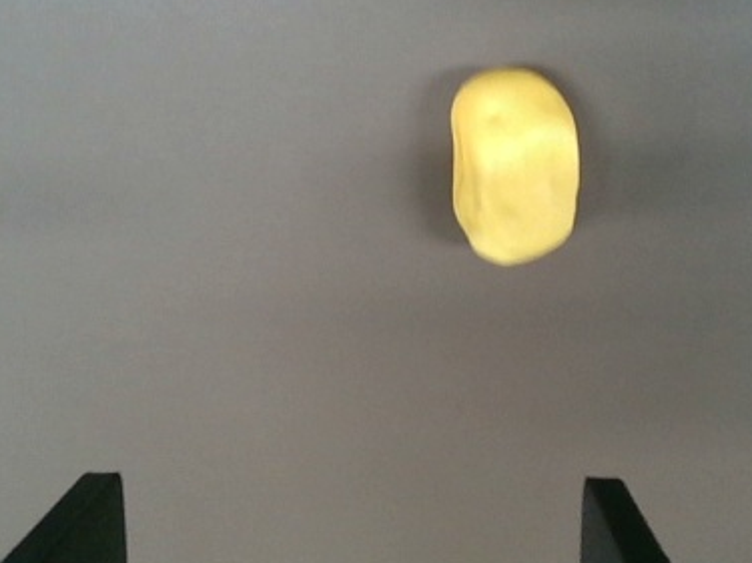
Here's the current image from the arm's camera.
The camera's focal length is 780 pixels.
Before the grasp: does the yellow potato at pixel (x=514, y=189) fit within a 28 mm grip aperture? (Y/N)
N

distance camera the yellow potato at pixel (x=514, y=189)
approximately 325 mm

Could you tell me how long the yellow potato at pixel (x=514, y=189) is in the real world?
approximately 85 mm

